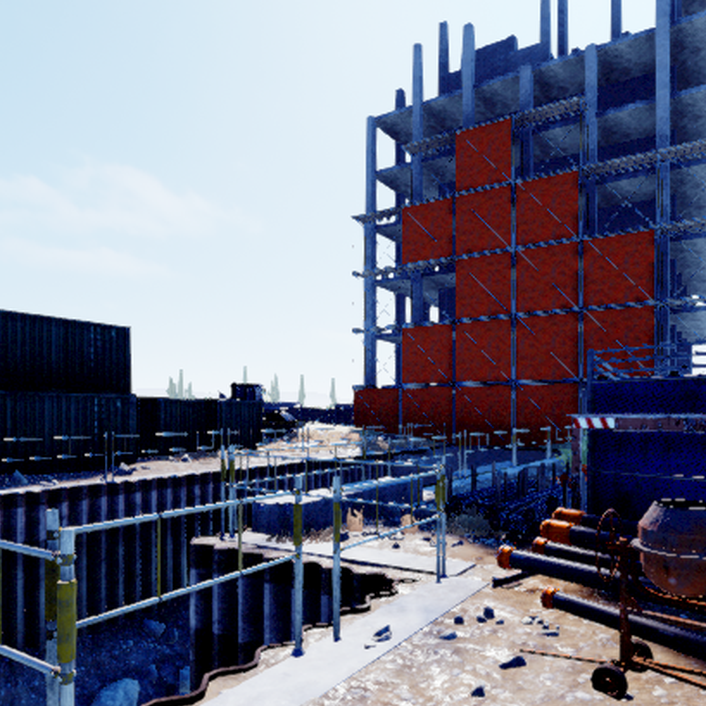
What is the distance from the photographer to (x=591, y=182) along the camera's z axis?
32.4 m

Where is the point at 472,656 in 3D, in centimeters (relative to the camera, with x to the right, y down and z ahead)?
(93, 235, 395)

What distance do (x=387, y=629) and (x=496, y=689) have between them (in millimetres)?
1227

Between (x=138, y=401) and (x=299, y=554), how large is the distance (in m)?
21.9

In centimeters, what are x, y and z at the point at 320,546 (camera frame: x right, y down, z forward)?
(-43, 281, 782)

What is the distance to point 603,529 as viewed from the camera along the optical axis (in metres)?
5.83

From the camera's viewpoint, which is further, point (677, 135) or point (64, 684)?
point (677, 135)

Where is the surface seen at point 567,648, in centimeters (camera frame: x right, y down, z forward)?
(174, 240, 405)

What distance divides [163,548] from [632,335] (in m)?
24.5

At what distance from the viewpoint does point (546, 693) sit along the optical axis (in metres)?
3.33

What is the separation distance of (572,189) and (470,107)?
10.6 metres

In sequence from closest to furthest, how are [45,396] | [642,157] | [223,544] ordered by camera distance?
[223,544] → [45,396] → [642,157]

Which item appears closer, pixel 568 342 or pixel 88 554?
pixel 88 554

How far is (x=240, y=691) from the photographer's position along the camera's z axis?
3.69 m

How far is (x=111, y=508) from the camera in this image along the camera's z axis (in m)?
16.1

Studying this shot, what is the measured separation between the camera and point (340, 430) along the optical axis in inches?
1455

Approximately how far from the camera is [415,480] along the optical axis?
1147 cm

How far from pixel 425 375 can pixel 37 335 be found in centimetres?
2184

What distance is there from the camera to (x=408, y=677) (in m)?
3.73

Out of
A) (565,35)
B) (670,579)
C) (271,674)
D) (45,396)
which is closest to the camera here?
(670,579)

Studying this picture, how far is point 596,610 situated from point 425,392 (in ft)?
103

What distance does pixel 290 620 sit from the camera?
7.10 m

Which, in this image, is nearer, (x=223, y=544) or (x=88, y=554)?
(x=223, y=544)
